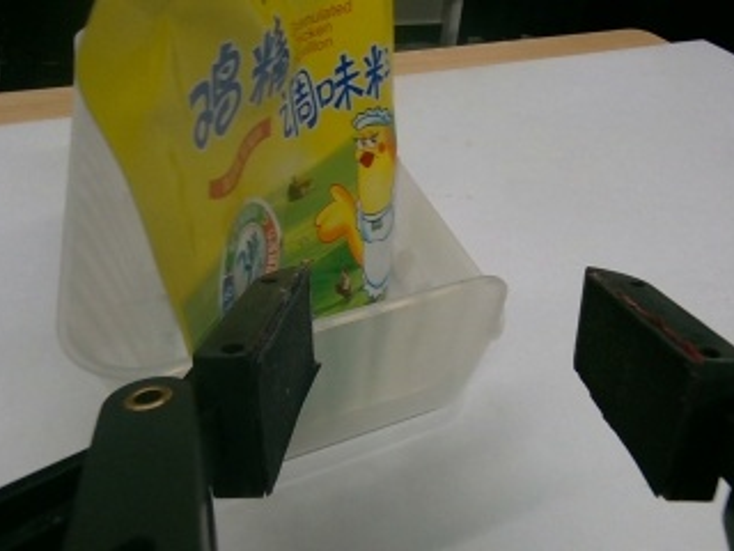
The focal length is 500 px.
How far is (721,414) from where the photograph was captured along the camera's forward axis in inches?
2.68

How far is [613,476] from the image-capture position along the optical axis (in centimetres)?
20.2

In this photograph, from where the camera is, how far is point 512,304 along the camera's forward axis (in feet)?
0.87

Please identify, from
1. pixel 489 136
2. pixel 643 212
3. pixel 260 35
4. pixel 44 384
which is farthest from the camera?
pixel 489 136

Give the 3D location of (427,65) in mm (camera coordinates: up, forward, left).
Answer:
(220, 518, -64)

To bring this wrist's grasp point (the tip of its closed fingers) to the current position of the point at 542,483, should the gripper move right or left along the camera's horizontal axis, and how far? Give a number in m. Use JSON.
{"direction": "right", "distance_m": 0.055}

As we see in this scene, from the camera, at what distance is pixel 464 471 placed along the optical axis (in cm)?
20.2

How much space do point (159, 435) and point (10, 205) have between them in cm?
31.2

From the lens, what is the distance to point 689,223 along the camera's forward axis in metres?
0.33

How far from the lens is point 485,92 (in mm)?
444

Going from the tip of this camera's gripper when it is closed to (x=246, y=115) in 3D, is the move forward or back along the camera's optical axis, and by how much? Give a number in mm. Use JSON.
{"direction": "forward", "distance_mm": 31}

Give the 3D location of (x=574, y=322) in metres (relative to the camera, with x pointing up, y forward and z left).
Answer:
(-0.025, 0.261, -0.112)

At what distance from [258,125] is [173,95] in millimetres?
43

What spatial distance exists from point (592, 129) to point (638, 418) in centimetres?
38.8

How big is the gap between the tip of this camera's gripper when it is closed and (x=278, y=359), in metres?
0.04

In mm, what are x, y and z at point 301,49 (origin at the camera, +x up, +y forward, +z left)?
(73, 162, 21)

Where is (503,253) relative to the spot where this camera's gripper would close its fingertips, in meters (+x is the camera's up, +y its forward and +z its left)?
(0.021, 0.183, -0.065)

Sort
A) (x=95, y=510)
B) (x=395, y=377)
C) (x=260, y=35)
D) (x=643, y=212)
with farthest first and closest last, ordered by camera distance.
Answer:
(x=643, y=212) > (x=395, y=377) > (x=260, y=35) > (x=95, y=510)

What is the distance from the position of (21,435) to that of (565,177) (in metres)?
0.35

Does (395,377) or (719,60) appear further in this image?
(719,60)

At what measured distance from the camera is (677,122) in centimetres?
42.6

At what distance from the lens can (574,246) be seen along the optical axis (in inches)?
11.90

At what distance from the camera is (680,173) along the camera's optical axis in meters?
0.37

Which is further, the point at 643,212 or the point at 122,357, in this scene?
the point at 643,212

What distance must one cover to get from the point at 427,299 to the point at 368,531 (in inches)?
3.80
